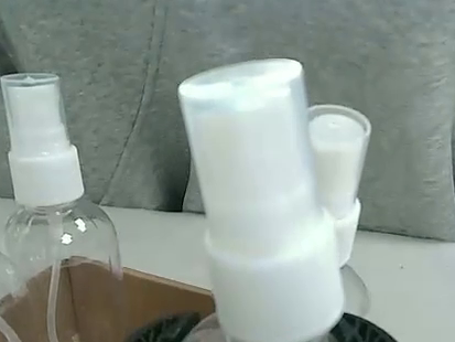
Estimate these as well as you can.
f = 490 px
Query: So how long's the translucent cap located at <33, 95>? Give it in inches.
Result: roughly 1.0 inches
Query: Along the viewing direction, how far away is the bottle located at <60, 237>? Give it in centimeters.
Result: roughly 18.1 centimeters
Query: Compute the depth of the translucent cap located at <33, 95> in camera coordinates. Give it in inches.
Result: roughly 6.3 inches
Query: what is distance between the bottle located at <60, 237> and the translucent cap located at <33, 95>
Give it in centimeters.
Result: roughly 5.0 centimeters
